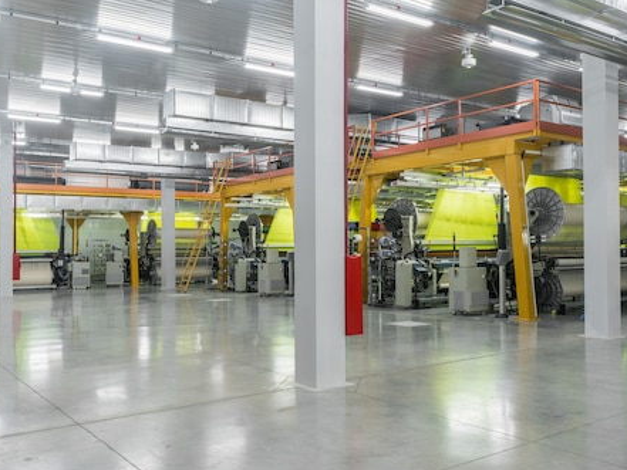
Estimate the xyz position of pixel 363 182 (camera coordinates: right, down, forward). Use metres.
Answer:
(1.22, -1.29, 14.58)

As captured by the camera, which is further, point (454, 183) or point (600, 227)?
point (454, 183)

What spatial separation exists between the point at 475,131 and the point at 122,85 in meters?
9.38

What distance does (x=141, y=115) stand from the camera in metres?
18.9

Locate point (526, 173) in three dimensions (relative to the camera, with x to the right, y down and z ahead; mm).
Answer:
(4105, -1176, 11408)

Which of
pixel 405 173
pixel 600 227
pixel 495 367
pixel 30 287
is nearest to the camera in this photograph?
pixel 495 367

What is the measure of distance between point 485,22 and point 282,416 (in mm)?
10260

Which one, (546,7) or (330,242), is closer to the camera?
(330,242)

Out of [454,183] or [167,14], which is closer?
[167,14]

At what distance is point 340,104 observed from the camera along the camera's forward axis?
5841 mm

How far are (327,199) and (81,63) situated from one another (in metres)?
10.8

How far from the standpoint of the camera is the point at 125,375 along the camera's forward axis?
6.41m

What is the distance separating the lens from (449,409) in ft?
16.1

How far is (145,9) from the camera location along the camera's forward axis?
37.5 feet

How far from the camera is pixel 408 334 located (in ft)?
31.4

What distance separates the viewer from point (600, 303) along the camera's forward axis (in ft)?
30.1

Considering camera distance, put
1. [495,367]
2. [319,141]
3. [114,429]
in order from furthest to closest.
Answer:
1. [495,367]
2. [319,141]
3. [114,429]

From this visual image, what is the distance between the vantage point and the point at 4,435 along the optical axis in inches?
169

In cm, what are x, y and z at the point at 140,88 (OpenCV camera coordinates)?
(-473, -399, 1615)

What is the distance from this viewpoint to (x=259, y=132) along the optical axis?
15.9m

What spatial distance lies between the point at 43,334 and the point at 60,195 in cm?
1225

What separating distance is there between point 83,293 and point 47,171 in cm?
1103

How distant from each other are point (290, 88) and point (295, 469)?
556 inches
